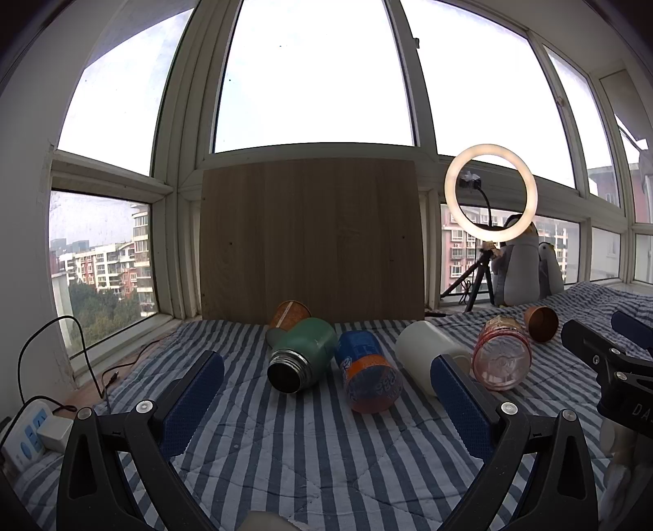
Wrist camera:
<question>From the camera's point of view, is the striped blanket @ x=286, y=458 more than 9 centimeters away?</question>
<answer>yes</answer>
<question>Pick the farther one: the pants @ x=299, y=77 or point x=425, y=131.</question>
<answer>not visible</answer>
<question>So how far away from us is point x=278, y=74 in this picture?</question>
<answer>55.8 centimeters</answer>
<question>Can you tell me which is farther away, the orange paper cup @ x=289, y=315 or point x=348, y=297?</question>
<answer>point x=348, y=297</answer>
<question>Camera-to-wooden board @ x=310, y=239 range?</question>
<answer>56.3 centimeters</answer>
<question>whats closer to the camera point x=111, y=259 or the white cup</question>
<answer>the white cup</answer>
